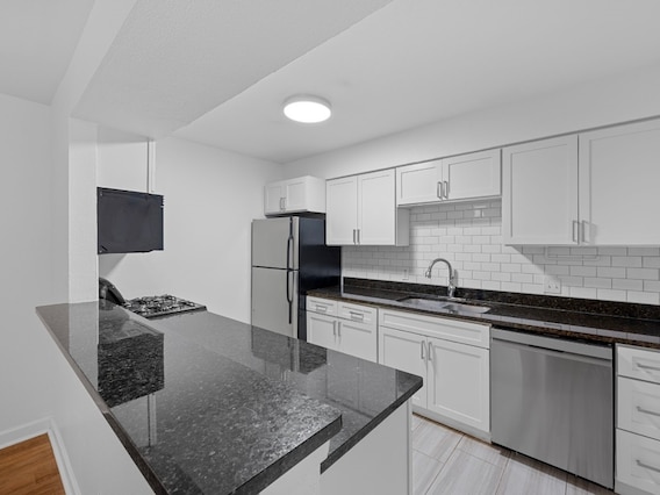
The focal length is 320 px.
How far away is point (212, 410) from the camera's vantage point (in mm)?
641

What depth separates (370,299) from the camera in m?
3.01

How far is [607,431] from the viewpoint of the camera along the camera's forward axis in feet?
5.79

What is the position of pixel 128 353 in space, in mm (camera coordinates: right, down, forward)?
(-620, 328, 1027)

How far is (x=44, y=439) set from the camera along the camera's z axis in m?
2.46

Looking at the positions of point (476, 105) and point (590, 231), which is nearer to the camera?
point (590, 231)

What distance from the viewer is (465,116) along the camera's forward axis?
260 centimetres

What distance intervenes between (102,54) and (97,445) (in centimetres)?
138

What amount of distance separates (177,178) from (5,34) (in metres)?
1.68

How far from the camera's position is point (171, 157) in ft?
10.7

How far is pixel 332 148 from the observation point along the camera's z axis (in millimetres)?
3566

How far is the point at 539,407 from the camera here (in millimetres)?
1983

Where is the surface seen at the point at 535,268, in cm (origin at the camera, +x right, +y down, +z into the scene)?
(165, 17, 253)

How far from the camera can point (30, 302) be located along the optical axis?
250 centimetres

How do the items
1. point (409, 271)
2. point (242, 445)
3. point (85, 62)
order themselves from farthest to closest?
1. point (409, 271)
2. point (85, 62)
3. point (242, 445)

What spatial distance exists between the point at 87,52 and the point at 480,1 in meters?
1.73

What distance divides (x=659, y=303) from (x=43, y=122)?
454 centimetres

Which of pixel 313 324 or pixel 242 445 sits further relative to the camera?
pixel 313 324

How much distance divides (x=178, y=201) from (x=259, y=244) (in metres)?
0.95

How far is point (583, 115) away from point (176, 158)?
11.3 feet

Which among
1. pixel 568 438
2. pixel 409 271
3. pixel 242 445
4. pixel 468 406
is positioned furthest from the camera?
pixel 409 271

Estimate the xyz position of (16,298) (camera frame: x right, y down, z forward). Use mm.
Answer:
(-2255, 364, 2439)

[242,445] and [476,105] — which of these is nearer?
[242,445]
